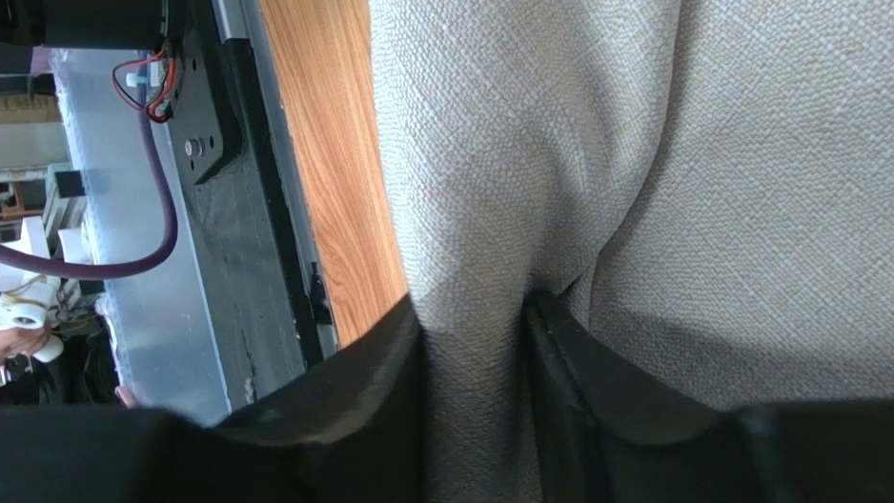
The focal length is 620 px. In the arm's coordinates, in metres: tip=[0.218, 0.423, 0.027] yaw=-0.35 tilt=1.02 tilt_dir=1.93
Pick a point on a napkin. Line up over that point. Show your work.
Napkin: at (746, 101)
Going straight down, the gripper lands at: (527, 285)
Offset right in the picture: about 0.057 m
Offset up in the picture: about 0.045 m
Picture right, in the arm's axes = (cos(yaw), sin(yaw)) = (cos(-0.35), sin(-0.35)) = (0.939, -0.343)
Picture up, in the arm's axes = (-sin(yaw), cos(yaw)) = (0.343, 0.939)
Move = offset right * picture right + offset up * picture up = 0.057 * (0.939, -0.343) + 0.045 * (0.343, 0.939) = (0.069, 0.023) m
Target = tip + move = (0.218, 0.423) + (0.069, 0.023) = (0.287, 0.446) m
Distance to move = sqrt(0.069^2 + 0.023^2) = 0.073 m
Lined up to begin with (within 0.02 m)? 0.073 >= 0.02, so no
